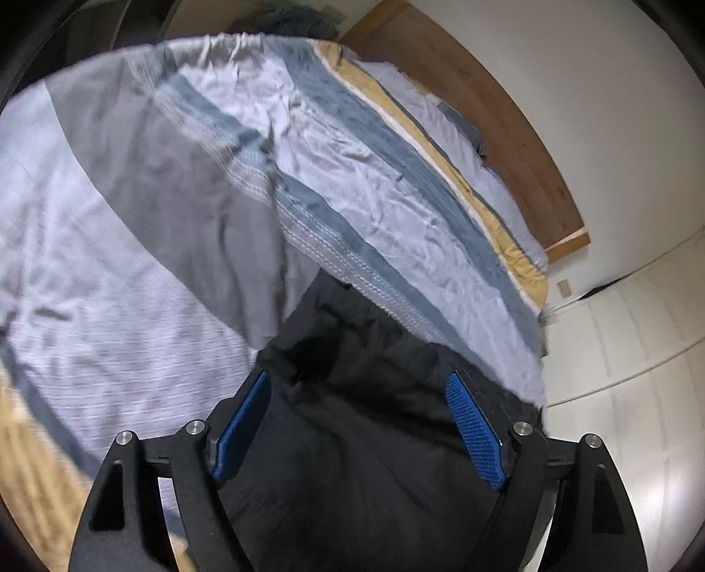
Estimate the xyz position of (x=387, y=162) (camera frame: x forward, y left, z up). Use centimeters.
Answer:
(64.1, -7.8, 36.1)

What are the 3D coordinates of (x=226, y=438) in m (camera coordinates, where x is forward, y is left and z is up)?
(0.065, 0.039, -0.040)

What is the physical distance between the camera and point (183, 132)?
0.865ft

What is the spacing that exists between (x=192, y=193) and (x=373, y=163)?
44.2 cm

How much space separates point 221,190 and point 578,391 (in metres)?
1.94

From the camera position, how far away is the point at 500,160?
119.9 centimetres

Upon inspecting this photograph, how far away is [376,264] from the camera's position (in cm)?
43.9

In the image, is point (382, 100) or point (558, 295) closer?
point (382, 100)

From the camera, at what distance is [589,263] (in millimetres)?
1385

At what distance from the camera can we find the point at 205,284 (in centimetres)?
23.8

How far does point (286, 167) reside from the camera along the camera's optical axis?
0.39 m

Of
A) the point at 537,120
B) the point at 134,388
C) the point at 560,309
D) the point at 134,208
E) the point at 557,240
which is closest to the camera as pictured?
the point at 134,388

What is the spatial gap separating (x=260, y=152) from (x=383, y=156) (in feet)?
1.29

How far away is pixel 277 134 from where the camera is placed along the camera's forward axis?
0.40 meters

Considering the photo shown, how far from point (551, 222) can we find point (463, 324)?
129.7 centimetres

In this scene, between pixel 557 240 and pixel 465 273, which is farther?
pixel 557 240

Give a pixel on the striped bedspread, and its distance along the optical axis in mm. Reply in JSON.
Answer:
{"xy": [220, 176], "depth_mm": 289}

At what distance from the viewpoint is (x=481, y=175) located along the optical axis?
1098mm

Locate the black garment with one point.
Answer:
(353, 440)
